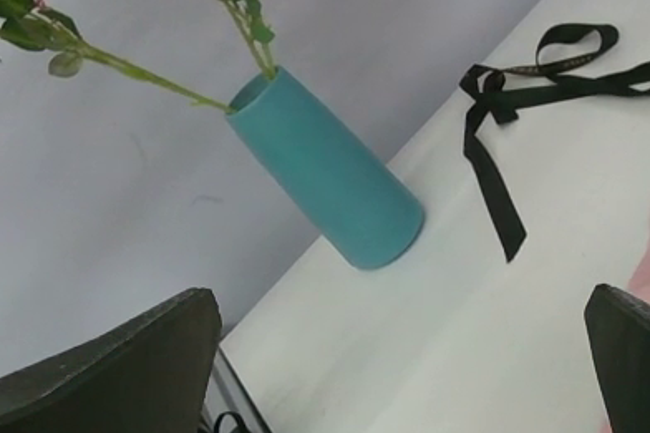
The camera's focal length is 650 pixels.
Quick check: width of the teal vase (centimetres)? Roughly is fine. 8 cm.
How big is the teal vase along its longest side (centimetres)? Roughly is fine. 22 cm.
What's the camera depth reading for the teal vase (centimetres)? Roughly is fine. 63 cm.
